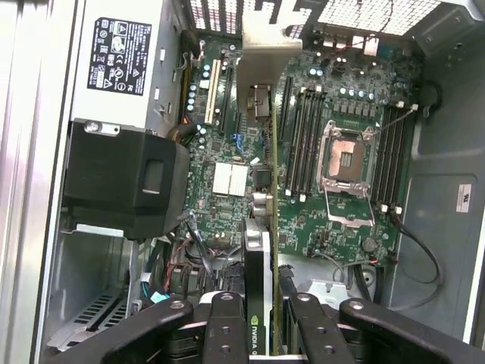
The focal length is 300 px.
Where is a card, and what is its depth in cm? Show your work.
Location: (257, 304)
Endpoints: (244, 287), (272, 285)
Size in the image = √((272 − 244)² + (287 − 285)²) = 28 px
Actual size ≈ 1.2 cm
Depth = focal length × actual size ÷ size in the image = 300 × 1.2 ÷ 28 = 12.9 cm
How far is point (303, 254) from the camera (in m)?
0.42
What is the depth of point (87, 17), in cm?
26.3
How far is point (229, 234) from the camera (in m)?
0.42
